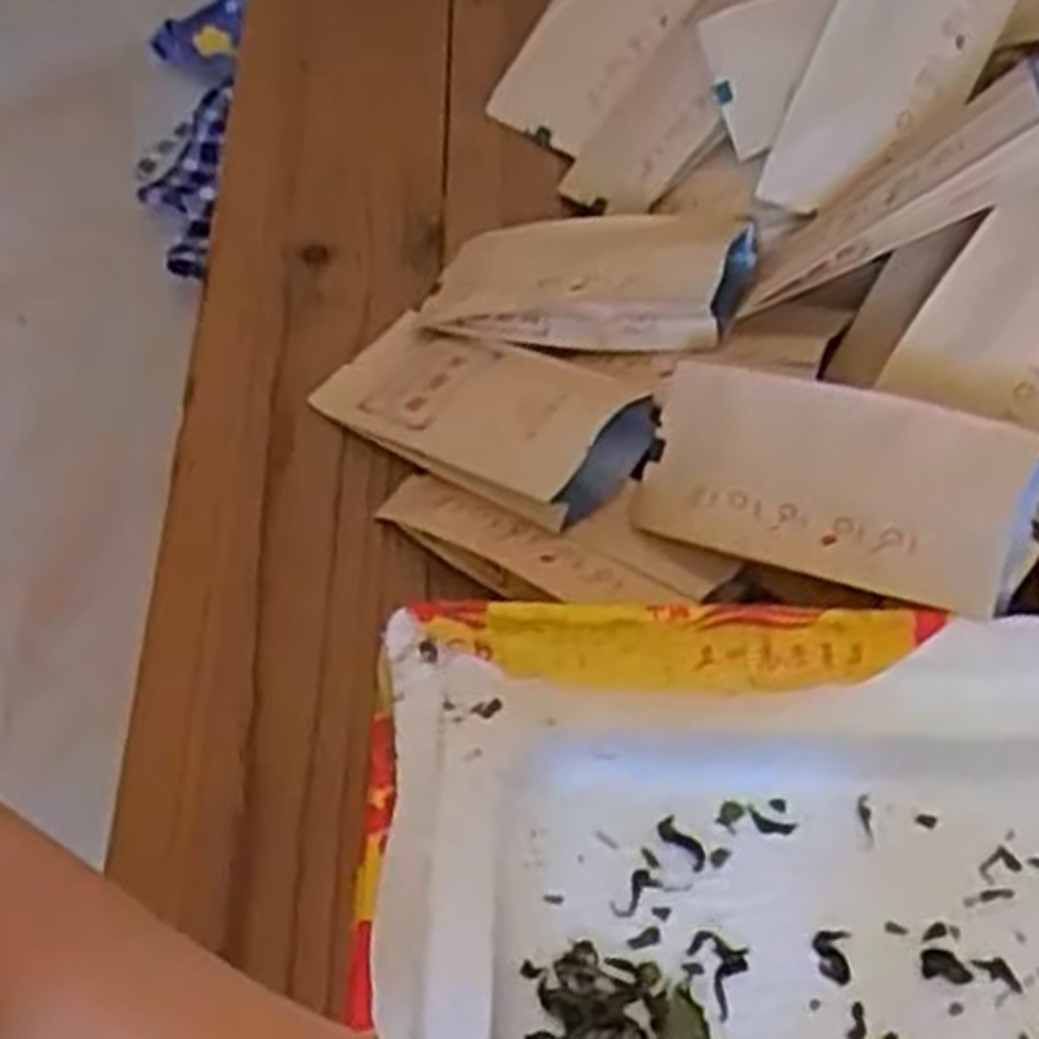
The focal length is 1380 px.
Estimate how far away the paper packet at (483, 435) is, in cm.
44.6
